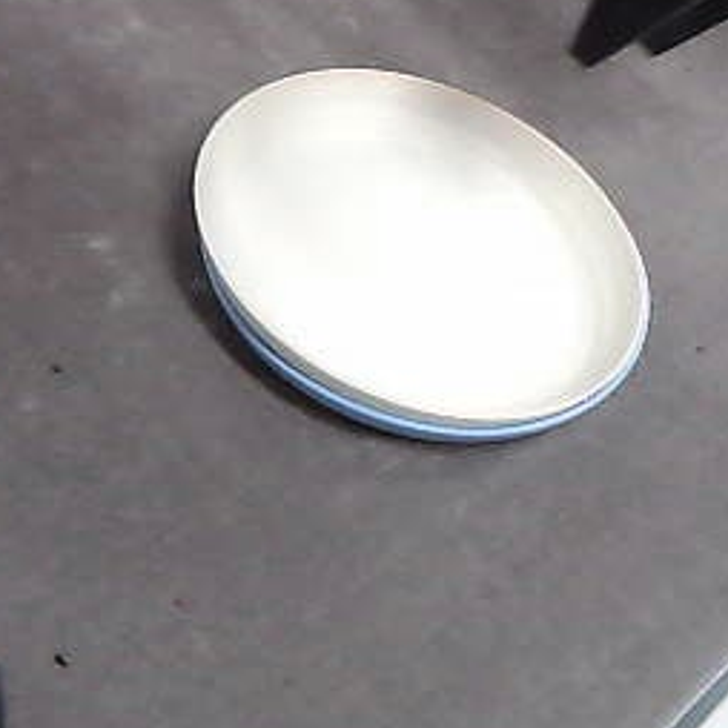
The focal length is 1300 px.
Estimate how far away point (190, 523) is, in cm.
47.6
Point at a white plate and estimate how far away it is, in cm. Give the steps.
Location: (425, 256)
Edges: (209, 134), (627, 366)
Size in the image = √((627 − 209)² + (366 − 134)²) = 478 px
Physical size ≈ 20.4 cm
Distance = focal length × physical size ÷ size in the image = 1300 × 20.4 ÷ 478 = 55.5 cm
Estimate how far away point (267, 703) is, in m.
0.442
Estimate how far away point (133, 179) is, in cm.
57.6
